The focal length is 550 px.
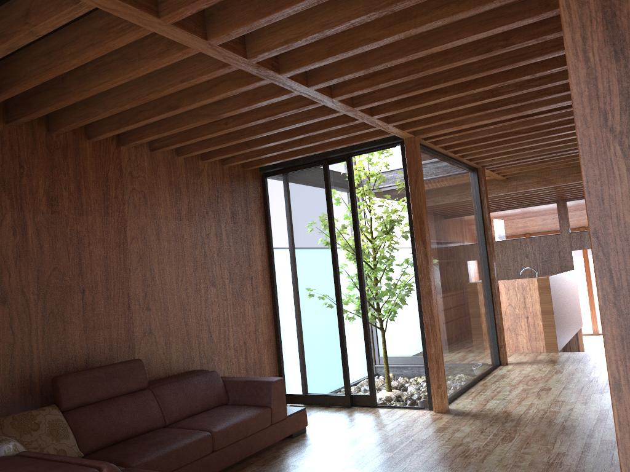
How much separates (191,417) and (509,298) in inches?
184

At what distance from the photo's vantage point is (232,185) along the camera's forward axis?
16.6 feet

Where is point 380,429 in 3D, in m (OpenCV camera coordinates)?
(0.43, 1.44, 4.14)

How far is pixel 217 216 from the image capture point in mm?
4838

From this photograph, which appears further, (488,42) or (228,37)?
(488,42)

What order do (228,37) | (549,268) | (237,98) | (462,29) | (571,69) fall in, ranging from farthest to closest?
(549,268) > (237,98) > (462,29) > (228,37) > (571,69)

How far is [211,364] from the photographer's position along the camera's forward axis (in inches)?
179

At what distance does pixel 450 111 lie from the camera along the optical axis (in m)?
3.95

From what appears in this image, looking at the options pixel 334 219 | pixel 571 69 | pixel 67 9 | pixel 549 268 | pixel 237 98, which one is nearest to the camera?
pixel 571 69

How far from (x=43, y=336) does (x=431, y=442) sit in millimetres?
2601

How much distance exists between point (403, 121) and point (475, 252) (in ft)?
8.02

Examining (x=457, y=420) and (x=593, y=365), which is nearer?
(x=457, y=420)

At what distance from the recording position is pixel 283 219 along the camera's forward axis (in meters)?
5.33

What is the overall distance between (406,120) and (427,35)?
129 centimetres

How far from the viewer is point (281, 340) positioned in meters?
5.32

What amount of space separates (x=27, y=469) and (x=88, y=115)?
2.10 meters

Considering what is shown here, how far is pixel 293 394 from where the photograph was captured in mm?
5230

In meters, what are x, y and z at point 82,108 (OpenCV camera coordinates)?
(-1.50, -0.81, 3.38)

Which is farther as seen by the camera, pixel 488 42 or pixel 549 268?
pixel 549 268

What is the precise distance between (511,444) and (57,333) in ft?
9.77

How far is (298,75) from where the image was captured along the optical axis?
122 inches

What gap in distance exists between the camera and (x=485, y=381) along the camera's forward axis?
5473mm

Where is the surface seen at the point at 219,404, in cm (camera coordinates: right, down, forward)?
(-77, 123, 404)
